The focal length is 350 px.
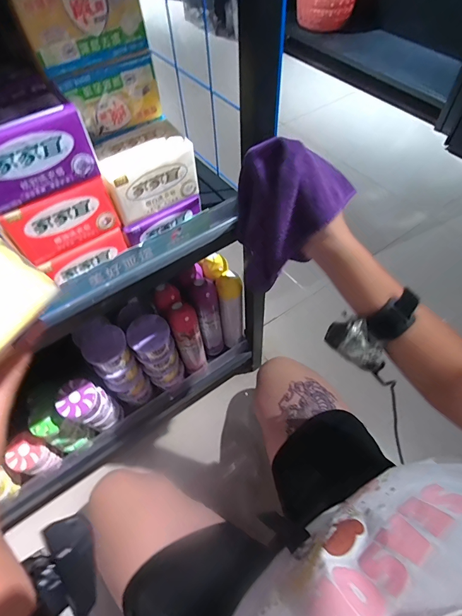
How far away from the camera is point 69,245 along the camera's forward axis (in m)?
0.375

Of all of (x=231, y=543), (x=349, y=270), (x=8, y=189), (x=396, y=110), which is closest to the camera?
(x=8, y=189)

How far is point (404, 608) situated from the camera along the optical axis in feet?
0.658

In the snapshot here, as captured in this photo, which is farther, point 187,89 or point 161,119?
point 187,89

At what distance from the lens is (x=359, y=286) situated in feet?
1.248

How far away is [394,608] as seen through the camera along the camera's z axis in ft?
0.669

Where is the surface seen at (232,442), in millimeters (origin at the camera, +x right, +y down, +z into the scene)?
(4, 321, 841)

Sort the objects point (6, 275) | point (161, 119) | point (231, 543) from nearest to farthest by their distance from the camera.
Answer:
point (6, 275), point (161, 119), point (231, 543)

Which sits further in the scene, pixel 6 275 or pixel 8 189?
pixel 8 189

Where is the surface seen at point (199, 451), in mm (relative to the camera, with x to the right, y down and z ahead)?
(-75, 338, 831)

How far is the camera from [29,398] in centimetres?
69.6

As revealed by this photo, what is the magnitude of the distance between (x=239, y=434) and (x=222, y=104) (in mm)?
690

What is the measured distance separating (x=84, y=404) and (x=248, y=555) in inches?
13.78

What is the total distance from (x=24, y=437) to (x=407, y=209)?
4.462ft

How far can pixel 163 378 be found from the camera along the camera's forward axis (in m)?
0.732

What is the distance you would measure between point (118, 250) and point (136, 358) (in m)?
0.300

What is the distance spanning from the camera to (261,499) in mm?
779

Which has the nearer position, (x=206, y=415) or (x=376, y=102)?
(x=206, y=415)

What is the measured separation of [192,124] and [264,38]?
0.291m

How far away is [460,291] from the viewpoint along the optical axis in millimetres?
1628

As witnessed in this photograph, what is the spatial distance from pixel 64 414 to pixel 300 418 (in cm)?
40.0

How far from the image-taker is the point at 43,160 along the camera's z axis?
0.305 meters

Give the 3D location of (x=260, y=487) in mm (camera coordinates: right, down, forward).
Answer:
(66, 402, 789)
